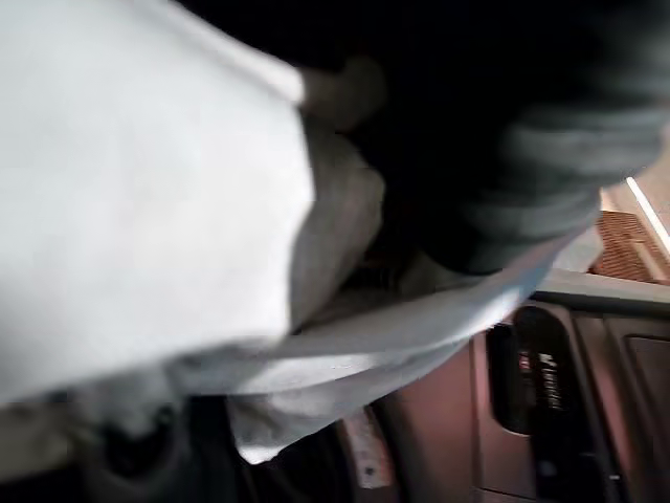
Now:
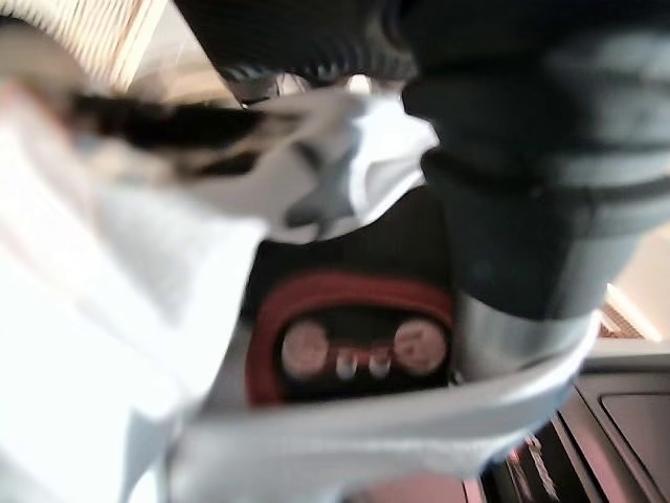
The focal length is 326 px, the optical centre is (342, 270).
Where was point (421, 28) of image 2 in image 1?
on the gripper
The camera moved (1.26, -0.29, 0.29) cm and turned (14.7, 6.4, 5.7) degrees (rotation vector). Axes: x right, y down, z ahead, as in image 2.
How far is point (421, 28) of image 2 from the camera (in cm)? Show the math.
Same point in image 1: it moves with the camera, so can't triangulate
Depth by eye ≈ 5.4 cm
